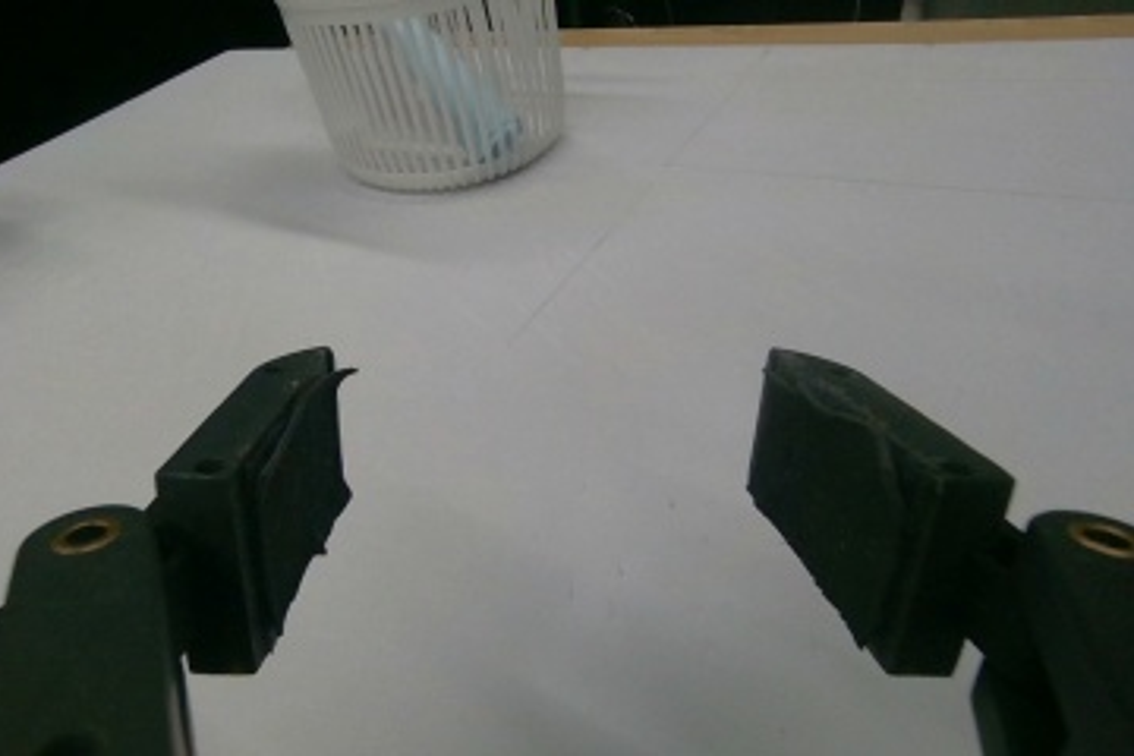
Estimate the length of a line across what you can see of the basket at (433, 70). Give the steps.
Physical size ≈ 11.8 cm
Edges: (316, 96), (562, 96)
Apparent size = 562 - 316 = 246 px
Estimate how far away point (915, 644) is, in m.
0.073
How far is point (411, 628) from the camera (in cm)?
16.2
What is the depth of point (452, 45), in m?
0.290
